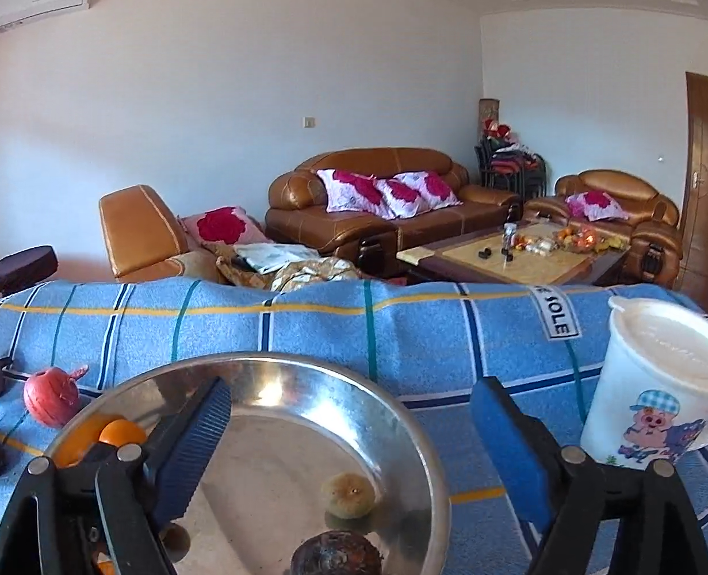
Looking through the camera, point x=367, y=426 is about 8.0 inches away.
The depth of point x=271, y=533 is 6.0 inches.
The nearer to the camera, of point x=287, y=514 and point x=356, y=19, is point x=287, y=514.
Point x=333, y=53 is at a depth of 100.0 inches.
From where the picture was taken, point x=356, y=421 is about 8.3 inches away.
